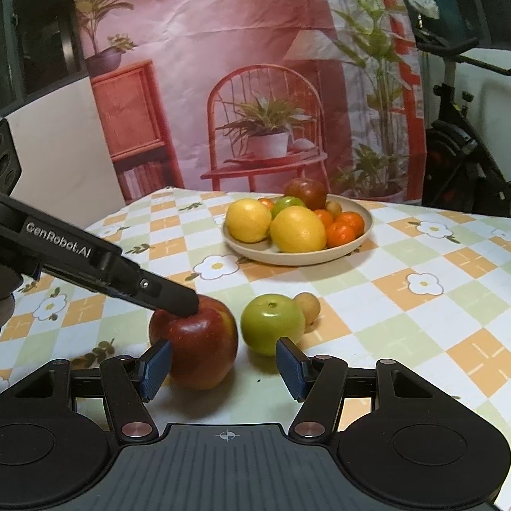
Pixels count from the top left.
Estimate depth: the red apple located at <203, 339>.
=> 168 mm.
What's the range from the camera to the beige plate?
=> 281 mm.
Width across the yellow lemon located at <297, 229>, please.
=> 58 mm.
